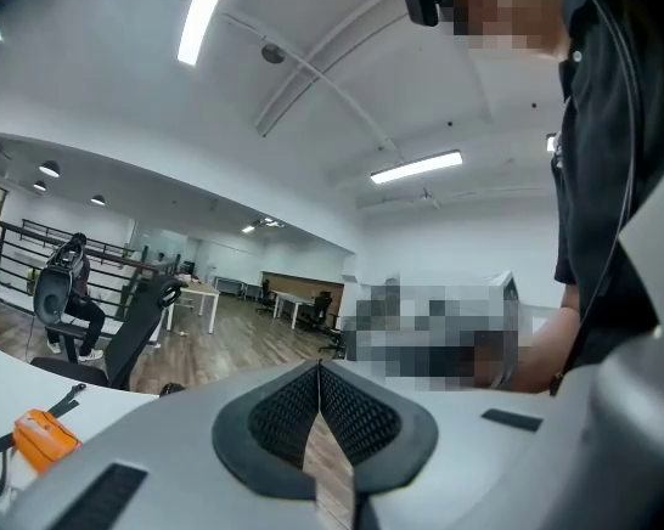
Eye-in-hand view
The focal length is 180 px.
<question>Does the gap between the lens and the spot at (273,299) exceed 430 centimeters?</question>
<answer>yes</answer>
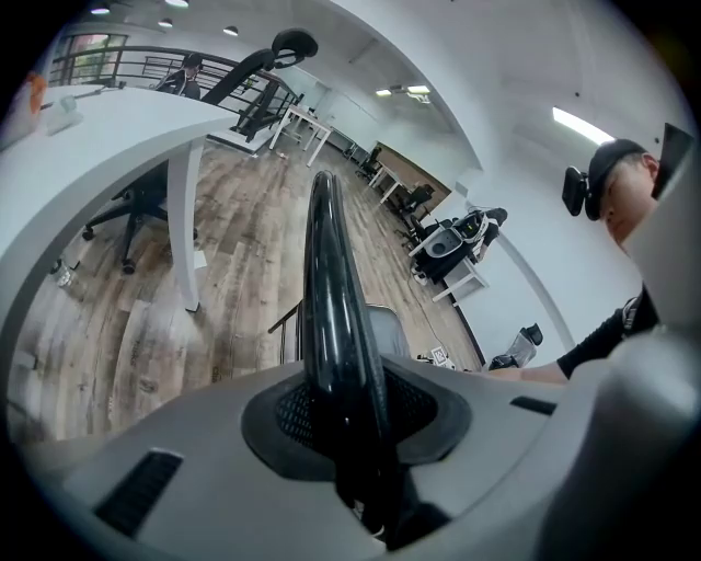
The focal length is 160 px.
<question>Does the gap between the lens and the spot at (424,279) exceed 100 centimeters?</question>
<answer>yes</answer>
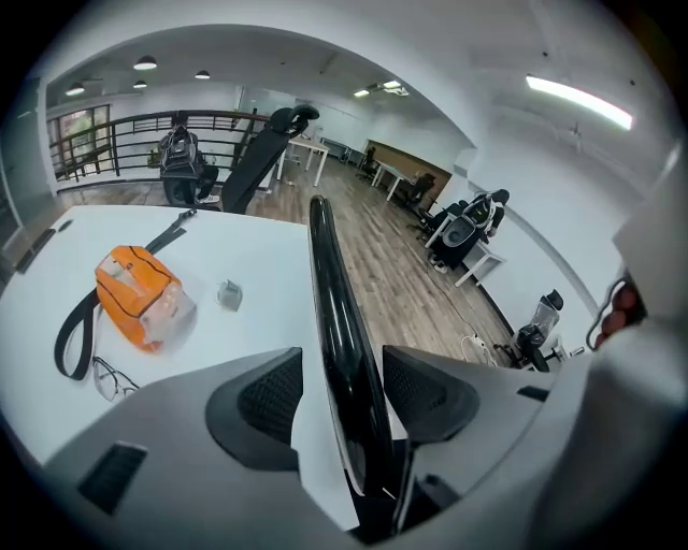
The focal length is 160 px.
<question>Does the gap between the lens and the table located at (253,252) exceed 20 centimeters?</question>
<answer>yes</answer>
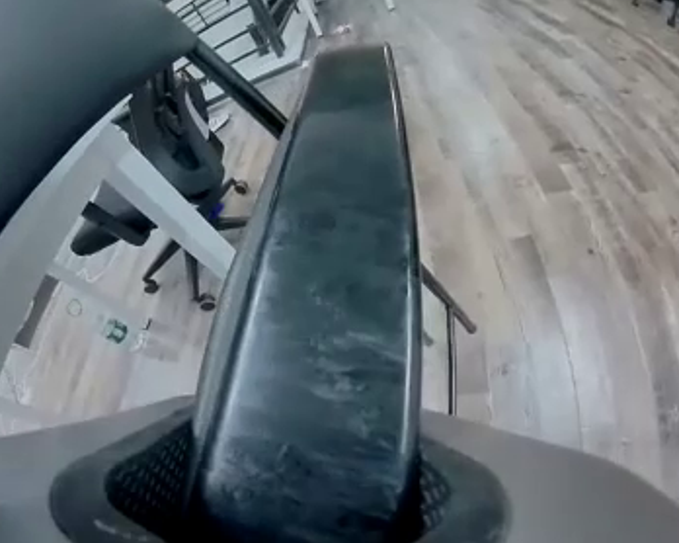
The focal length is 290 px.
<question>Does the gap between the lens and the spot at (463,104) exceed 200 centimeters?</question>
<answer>no</answer>
